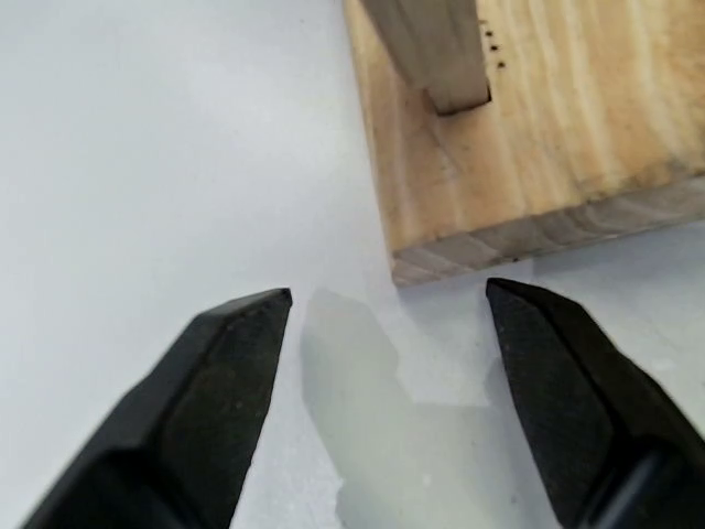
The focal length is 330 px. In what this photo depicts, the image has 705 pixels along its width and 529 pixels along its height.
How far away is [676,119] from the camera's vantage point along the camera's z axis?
70 mm

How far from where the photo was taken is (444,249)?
87 mm

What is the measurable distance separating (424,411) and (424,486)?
0.019 metres

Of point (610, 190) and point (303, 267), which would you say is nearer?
point (610, 190)

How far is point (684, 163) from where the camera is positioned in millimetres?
68

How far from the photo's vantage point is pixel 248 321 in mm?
74

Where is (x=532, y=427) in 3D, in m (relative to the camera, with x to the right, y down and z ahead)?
(0.037, 0.031, 0.072)

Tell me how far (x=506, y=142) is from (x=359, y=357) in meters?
0.072

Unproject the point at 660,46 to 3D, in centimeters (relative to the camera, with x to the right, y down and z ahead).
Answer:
(6.8, -5.4, 7.4)

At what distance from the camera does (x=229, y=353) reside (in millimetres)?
67

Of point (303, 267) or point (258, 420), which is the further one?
point (303, 267)

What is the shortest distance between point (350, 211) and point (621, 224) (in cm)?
7.8

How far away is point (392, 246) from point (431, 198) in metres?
0.015

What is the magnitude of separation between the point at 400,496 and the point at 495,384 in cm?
4.1

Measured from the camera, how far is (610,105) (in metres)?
0.075

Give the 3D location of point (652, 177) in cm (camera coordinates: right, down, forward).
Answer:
(6.1, -2.2, 7.0)

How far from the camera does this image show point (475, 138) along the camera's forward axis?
82 millimetres

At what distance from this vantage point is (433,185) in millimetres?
83

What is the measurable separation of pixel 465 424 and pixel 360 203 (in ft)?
0.257

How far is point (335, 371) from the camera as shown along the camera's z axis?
10.5 cm

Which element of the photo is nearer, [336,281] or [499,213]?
[499,213]
